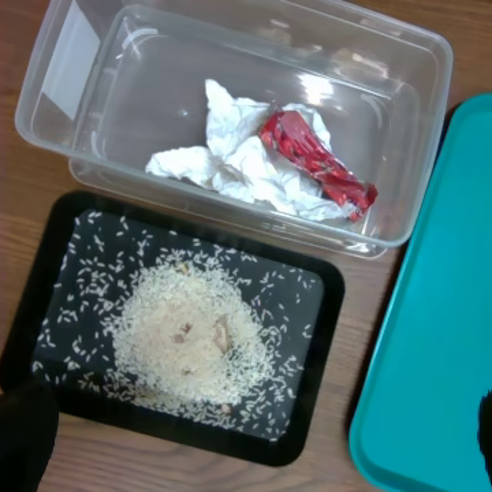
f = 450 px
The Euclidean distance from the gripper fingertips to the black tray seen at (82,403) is 373 millimetres.
